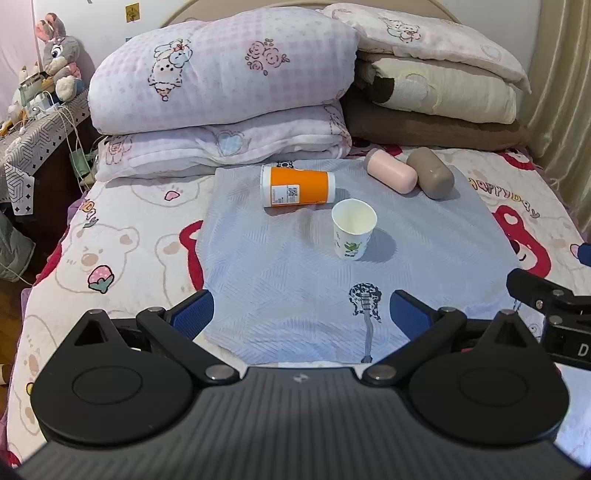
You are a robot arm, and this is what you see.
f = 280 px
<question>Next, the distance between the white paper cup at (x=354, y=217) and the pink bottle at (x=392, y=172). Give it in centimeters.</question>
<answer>about 18.5 cm</answer>
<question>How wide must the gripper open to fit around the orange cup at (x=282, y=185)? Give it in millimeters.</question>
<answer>about 62 mm</answer>
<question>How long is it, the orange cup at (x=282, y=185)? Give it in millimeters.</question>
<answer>about 131 mm</answer>
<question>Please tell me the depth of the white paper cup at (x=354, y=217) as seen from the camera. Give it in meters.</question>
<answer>about 0.410 m</answer>
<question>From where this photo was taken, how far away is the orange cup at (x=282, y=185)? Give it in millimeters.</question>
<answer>about 472 mm</answer>
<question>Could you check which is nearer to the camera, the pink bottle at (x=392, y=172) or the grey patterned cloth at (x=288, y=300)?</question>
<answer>the grey patterned cloth</answer>
